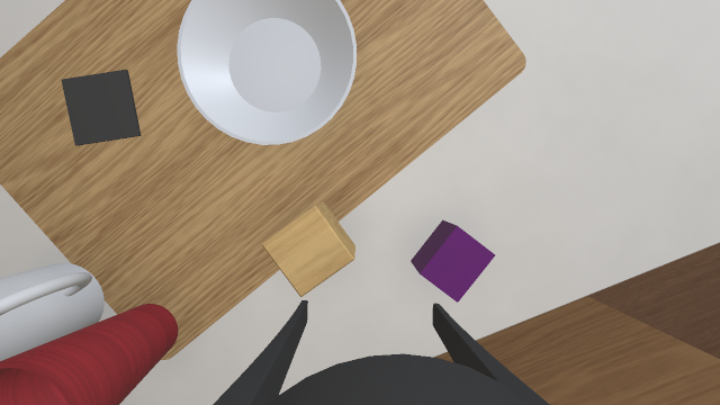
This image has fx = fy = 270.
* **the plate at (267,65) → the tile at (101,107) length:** 0.157 m
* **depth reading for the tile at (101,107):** 0.247 m
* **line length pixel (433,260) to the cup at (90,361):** 0.247 m
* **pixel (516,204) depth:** 0.257 m
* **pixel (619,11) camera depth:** 0.247 m
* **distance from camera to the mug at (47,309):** 0.214 m
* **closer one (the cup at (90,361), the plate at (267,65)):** the cup
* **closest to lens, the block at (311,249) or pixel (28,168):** the block at (311,249)
